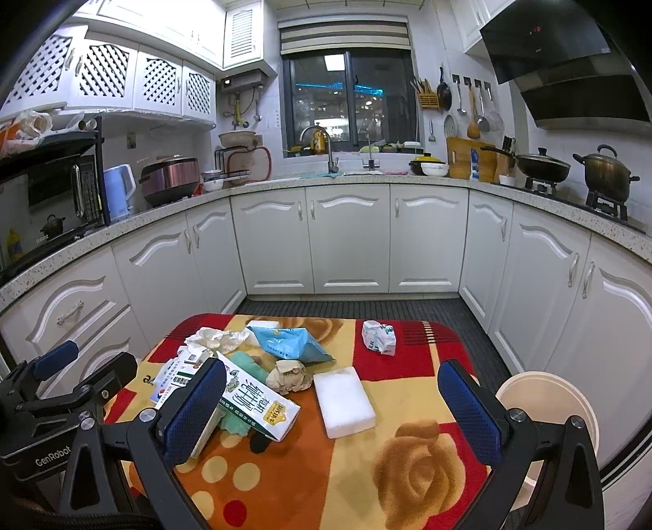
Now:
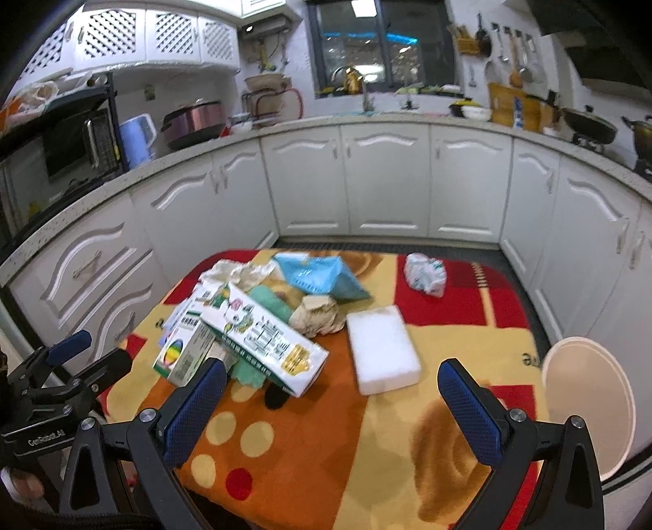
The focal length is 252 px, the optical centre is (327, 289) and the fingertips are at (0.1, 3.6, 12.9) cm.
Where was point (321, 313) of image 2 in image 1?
[292, 375]
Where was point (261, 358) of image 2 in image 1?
[247, 412]
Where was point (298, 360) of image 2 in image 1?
[276, 413]
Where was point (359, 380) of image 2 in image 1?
[326, 426]
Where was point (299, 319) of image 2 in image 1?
[274, 380]
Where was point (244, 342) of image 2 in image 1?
[233, 399]
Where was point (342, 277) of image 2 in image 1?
[308, 345]
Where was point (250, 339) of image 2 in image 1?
[237, 397]
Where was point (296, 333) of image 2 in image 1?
[272, 392]
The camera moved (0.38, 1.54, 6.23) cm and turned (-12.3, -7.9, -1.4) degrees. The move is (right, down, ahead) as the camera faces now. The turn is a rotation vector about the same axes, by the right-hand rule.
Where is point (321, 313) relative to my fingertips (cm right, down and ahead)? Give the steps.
Same point in image 1: (292, 375)
Lens distortion: small
With the camera's turn undone = (292, 375) rotated by (12.3, 7.9, 1.4) degrees = (327, 317)
Shift in x = 327 - 321 = 6 px, too small to triangulate
Depth ~ 27.2 cm
Right of the camera = (x - centre x) * depth / focal length = (321 - 327) * 27.2 / 252 = -0.6 cm
Down from the camera = (y - centre y) * depth / focal length = (313 - 289) * 27.2 / 252 = 2.6 cm
Offset = (right, down, depth) - fingertips = (-0.6, 2.6, 27.2) - (0.1, 3.6, 12.9) = (-0.7, -1.0, 14.3) cm
Is that point where the fingertips would close? no
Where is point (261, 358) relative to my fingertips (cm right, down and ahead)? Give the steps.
Same point in image 1: (247, 412)
Lens distortion: too large to triangulate
Depth ~ 20.8 cm
Right of the camera ~ -5.8 cm
Down from the camera ~ 6.0 cm
Offset = (right, down, depth) - fingertips = (-5.8, 6.0, 20.8) - (0.1, 3.6, 12.9) = (-5.9, 2.4, 7.9) cm
Is that point where the fingertips would close? no
